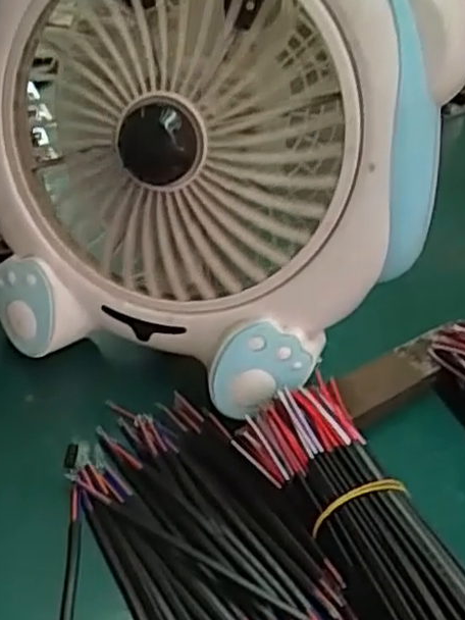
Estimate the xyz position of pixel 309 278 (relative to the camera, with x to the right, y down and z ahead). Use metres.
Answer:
(0.038, -0.015, 0.389)

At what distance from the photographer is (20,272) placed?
0.424 m

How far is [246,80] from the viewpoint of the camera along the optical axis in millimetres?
347

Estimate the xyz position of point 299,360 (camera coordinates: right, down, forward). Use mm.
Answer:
(34, 27, 399)

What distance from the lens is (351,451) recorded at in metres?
0.353

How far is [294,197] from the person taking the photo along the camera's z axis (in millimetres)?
372

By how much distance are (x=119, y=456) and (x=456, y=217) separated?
1.534 ft

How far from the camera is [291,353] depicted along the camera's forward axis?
1.299 ft

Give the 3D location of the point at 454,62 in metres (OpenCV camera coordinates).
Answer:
(0.094, -0.106, 0.346)

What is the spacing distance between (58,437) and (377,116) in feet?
0.728

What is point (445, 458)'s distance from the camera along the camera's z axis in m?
0.435

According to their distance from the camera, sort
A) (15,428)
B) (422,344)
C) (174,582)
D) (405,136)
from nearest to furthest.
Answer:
(174,582)
(405,136)
(15,428)
(422,344)

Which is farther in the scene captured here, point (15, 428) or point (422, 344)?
point (422, 344)

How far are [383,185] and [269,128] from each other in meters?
0.059

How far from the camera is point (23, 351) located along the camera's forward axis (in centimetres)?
44.0

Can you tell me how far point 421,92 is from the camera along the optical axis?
13.79 inches

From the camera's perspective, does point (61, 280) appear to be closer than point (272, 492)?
No

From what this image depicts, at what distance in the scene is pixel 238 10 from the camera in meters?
0.357

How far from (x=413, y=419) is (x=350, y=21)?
9.11 inches

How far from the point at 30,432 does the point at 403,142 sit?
23.5cm

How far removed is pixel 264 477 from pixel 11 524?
0.124m

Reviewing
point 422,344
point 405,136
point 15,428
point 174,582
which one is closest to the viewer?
point 174,582

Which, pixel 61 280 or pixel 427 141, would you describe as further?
pixel 61 280
